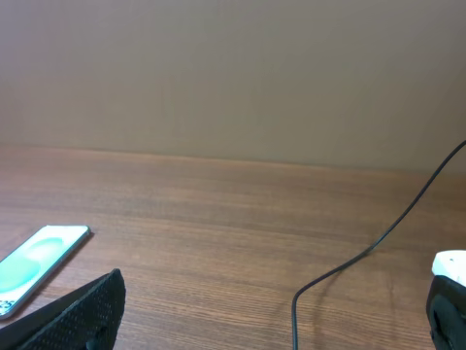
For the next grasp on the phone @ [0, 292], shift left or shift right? Left.
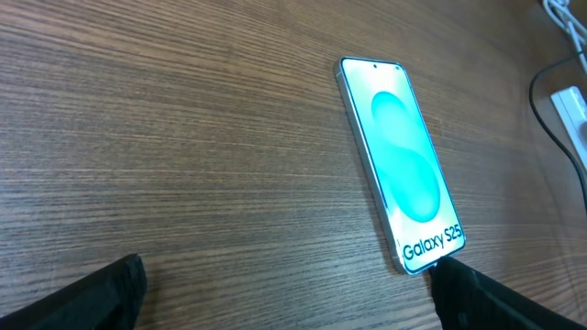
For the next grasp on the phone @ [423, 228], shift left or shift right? Right.
